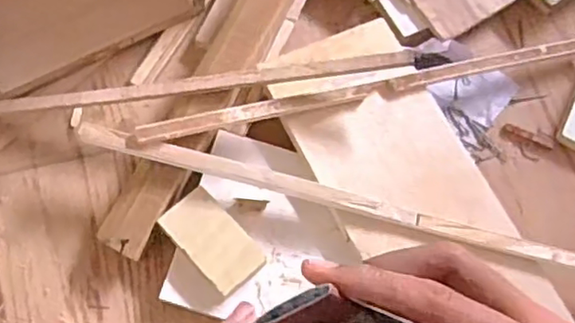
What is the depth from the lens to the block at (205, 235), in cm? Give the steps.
Edge pixels: (176, 203), (249, 279)
Actual size across the line of sight: about 11.1 cm
Apparent size = sqrt((249 - 176)^2 + (279 - 203)^2) = 105 px
Focal length: about 630 px
Depth = focal length * actual size / apparent size = 630 * 11.1 / 105 = 66.6 cm
